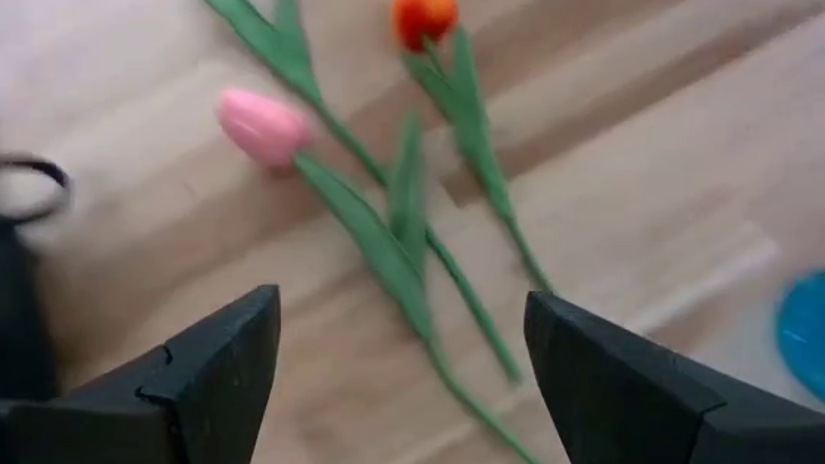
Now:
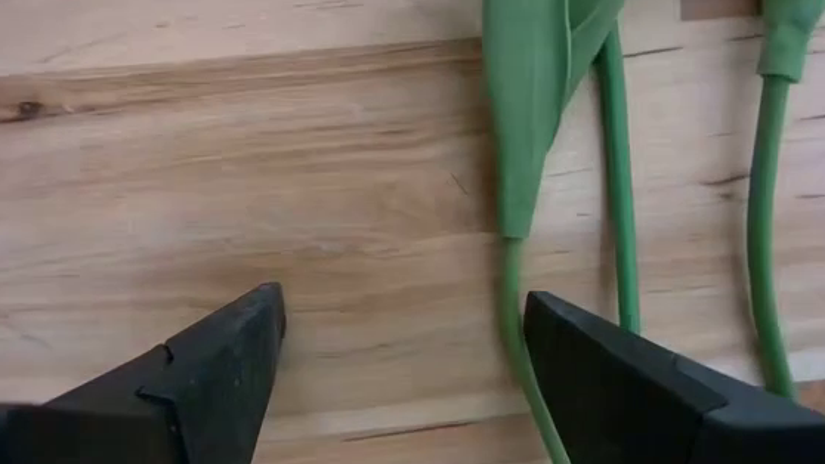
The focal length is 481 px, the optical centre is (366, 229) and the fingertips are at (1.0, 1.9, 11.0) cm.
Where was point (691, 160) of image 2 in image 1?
[495, 266]
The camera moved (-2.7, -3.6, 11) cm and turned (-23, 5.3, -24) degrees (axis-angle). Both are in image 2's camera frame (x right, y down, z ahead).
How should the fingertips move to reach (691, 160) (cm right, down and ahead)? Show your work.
In image 1: (495, 266)
Lens distortion: small
Without the rotation = (495, 266) rotated by (23, -5.3, 24) degrees = (466, 116)
Disparity in x = 466 − 691 = -225 px
Pixels from centre = 466 − 366 = 100 px
Depth = (focal length × move right − pixels from centre × move ahead) ÷ disparity = (481 × (-2.7) − 100 × 11) ÷ (-225) = (-1298.7 − 1100) ÷ (-225) = -2398.7 ÷ (-225) = 10.7 cm
Right of the camera = (x − centre x) × depth ÷ focal length = (691 − 366) × 10.7 ÷ 481 = 7.2 cm
Down from the camera = (y − centre y) × depth ÷ focal length = (160 − 229) × 10.7 ÷ 481 = -1.5 cm
From the fingertips = (right, down, depth) − fingertips = (7.2, -1.5, 10.7) − (1.0, 1.9, 11.0) = (6.2, -3.4, -0.3) cm
Would closing now pinch that exact spot? no
